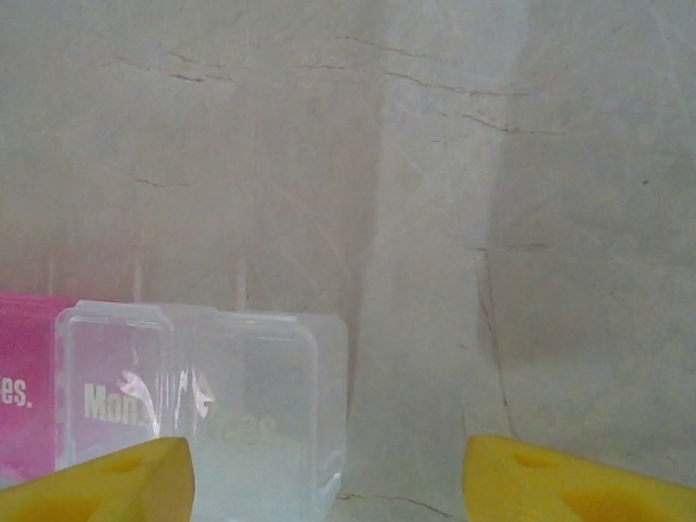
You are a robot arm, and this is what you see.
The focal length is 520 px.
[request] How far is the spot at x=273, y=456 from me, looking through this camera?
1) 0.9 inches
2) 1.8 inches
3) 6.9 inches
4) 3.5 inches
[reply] 4
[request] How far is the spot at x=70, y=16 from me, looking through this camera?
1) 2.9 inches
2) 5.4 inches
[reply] 2
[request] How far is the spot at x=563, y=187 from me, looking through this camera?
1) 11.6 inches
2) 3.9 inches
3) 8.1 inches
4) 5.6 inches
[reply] 2
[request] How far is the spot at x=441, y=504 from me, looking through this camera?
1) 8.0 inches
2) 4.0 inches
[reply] 2
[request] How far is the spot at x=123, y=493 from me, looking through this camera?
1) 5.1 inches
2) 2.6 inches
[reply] 2
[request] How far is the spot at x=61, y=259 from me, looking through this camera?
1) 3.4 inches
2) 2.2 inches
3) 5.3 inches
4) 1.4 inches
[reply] 3
